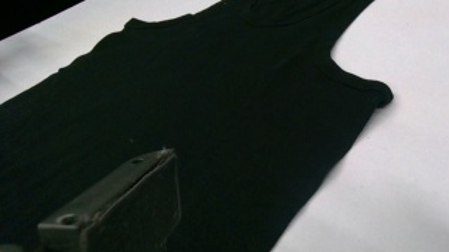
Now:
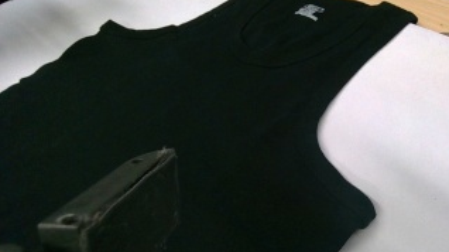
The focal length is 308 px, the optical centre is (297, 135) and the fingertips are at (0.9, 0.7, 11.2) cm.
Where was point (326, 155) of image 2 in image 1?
[344, 68]
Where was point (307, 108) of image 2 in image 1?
[318, 44]
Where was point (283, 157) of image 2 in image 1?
[306, 75]
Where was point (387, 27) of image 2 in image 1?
out of view
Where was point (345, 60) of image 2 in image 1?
[343, 12]
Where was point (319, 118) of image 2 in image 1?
[331, 48]
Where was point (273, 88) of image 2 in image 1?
[286, 37]
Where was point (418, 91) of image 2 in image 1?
[410, 21]
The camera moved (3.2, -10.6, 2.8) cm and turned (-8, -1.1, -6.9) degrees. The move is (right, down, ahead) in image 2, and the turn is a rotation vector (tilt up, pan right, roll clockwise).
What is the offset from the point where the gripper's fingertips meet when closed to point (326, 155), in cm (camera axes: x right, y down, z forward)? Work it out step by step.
Match in image 1: (344, 68)
Lens distortion: small
Without the rotation = (344, 68) rotated by (8, 1.1, 6.9) degrees = (363, 28)
Disparity in y = 28 − 155 = -127 px
Pixels from centre = 28 − 135 = -107 px
Depth = (focal length × move down − pixels from centre × move ahead) ÷ disparity = (308 × (-10.6) − (-107) × 2.8) ÷ (-127) = (-3264.8 − (-299.6)) ÷ (-127) = -2965.2 ÷ (-127) = 23.3 cm
Right of the camera = (x − centre x) × depth ÷ focal length = (326 − 297) × 23.3 ÷ 308 = 2.2 cm
Down from the camera = (y − centre y) × depth ÷ focal length = (155 − 135) × 23.3 ÷ 308 = 1.5 cm
Offset = (right, down, depth) − fingertips = (2.2, 1.5, 23.3) − (0.9, 0.7, 11.2) = (1.3, 0.8, 12.1) cm
Between the fingers? no
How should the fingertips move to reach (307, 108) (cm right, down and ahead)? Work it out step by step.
Match in image 1: (318, 44)
Lens distortion: small
Without the rotation = (318, 44) rotated by (8, 1.1, 6.9) degrees = (339, -1)
Disparity in y = -1 − 108 = -109 px
Pixels from centre = -1 − 135 = -136 px
Depth = (focal length × move down − pixels from centre × move ahead) ÷ disparity = (308 × (-10.6) − (-136) × 2.8) ÷ (-109) = (-3264.8 − (-380.8)) ÷ (-109) = -2884 ÷ (-109) = 26.5 cm
Right of the camera = (x − centre x) × depth ÷ focal length = (307 − 297) × 26.5 ÷ 308 = 0.9 cm
Down from the camera = (y − centre y) × depth ÷ focal length = (108 − 135) × 26.5 ÷ 308 = -2.3 cm
Offset = (right, down, depth) − fingertips = (0.9, -2.3, 26.5) − (0.9, 0.7, 11.2) = (0.0, -3.0, 15.3) cm
Between the fingers? no
